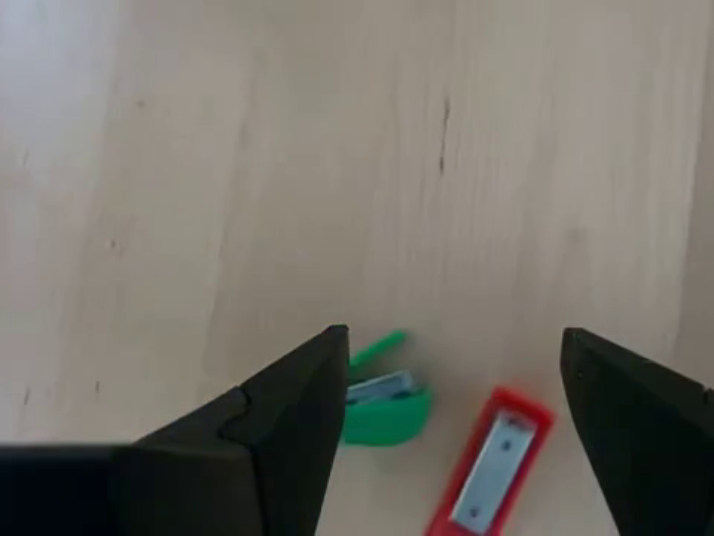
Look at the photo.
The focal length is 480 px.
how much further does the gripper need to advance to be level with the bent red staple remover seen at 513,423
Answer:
Roughly 1.5 cm.
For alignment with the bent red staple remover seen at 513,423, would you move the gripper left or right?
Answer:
Right.
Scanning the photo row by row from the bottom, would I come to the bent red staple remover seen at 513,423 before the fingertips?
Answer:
Yes.
